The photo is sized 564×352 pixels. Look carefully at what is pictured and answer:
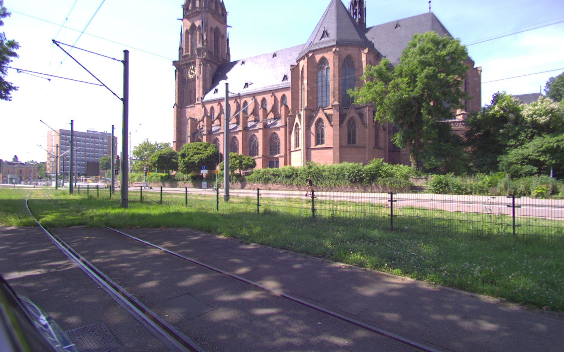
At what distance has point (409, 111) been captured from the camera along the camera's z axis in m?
32.5

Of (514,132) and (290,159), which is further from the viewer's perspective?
(290,159)

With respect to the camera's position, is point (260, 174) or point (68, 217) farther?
point (260, 174)

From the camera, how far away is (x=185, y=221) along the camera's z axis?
10089 millimetres

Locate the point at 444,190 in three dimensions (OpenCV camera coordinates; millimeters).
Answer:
(15721, 1397, 27565)

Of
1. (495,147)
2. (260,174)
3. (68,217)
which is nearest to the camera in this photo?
(68,217)

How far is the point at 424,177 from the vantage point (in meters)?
31.8

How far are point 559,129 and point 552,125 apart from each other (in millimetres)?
645

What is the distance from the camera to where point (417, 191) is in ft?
96.5

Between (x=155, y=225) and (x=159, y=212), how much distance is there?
448cm

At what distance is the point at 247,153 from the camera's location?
61687mm

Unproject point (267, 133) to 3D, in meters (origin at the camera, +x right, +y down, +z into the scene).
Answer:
(-2.04, -8.21, 59.34)

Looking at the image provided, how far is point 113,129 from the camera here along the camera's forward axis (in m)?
31.6

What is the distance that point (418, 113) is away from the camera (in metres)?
32.8

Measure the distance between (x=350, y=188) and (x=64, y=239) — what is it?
28364 mm

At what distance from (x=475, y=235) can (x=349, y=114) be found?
36124 mm

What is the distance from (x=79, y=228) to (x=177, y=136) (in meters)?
72.8

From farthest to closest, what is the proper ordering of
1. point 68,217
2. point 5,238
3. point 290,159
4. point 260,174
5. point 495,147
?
point 290,159, point 260,174, point 495,147, point 68,217, point 5,238

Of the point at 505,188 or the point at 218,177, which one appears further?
the point at 218,177

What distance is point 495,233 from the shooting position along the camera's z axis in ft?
21.3

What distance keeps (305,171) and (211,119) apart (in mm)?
38529

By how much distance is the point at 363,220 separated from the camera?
9.62m

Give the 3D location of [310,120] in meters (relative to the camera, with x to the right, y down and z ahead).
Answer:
(4.96, -7.88, 43.51)
